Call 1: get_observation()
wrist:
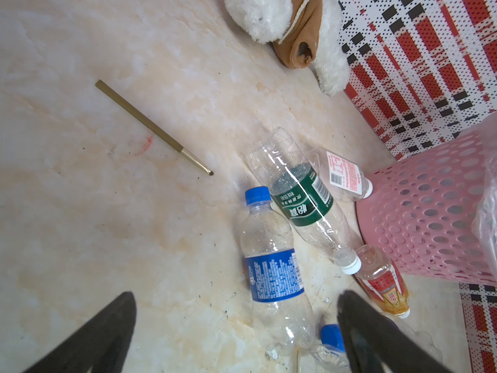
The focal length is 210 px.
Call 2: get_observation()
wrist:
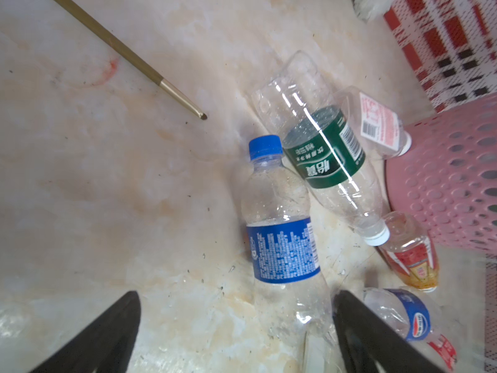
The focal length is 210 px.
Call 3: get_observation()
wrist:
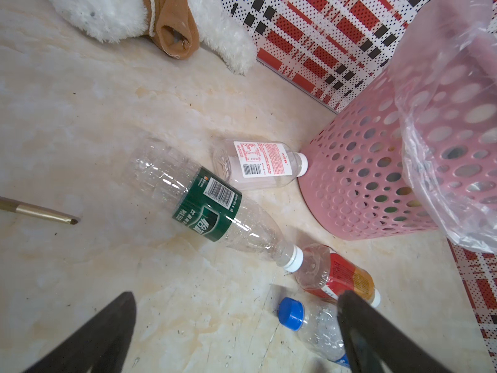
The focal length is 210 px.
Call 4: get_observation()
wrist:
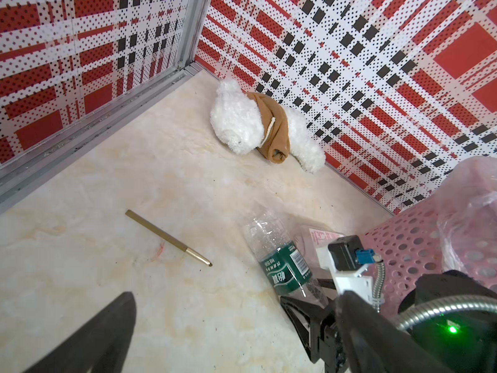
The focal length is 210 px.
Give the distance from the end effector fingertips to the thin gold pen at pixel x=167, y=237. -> My estimate: 23.5 centimeters.
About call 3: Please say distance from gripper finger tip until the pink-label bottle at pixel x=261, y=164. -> Around 21.0 centimeters, I'd say.
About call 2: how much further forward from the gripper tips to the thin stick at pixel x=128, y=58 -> 12.3 centimeters from the fingertips.
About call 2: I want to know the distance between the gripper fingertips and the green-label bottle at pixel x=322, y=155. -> 15.2 centimeters, roughly.
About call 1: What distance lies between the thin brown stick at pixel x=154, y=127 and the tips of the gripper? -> 19.2 centimeters, roughly.
